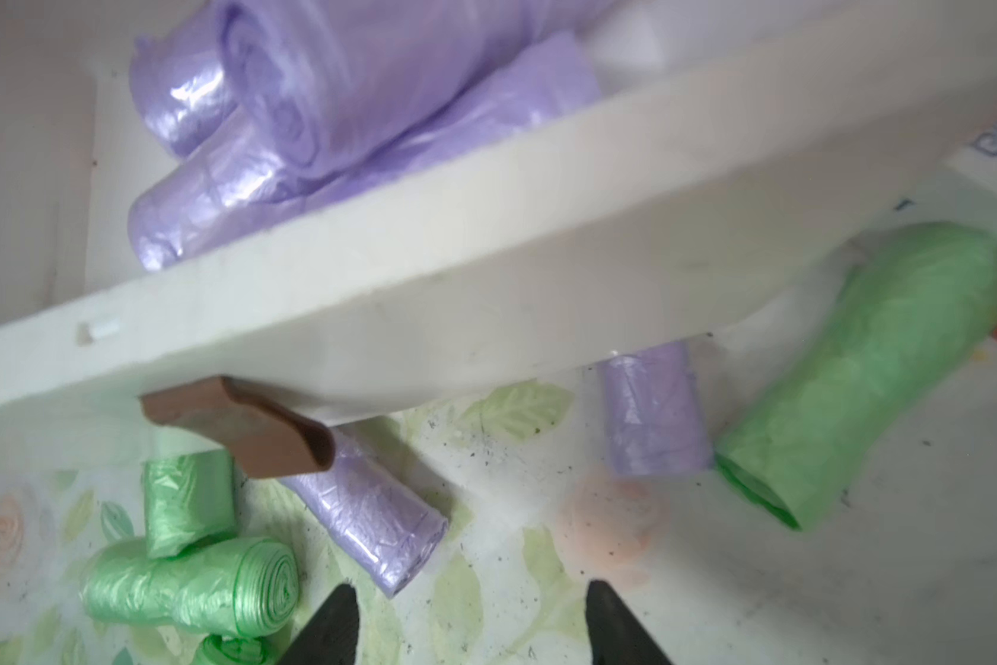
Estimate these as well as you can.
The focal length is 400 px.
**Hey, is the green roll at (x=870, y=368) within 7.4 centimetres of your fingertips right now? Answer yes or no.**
no

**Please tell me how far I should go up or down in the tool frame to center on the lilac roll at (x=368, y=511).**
3.6 centimetres down

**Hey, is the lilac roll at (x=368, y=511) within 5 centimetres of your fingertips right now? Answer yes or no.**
no

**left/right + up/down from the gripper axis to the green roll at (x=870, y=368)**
13.1 centimetres right, then 3.0 centimetres up

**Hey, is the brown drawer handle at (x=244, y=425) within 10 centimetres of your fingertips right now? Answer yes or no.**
yes

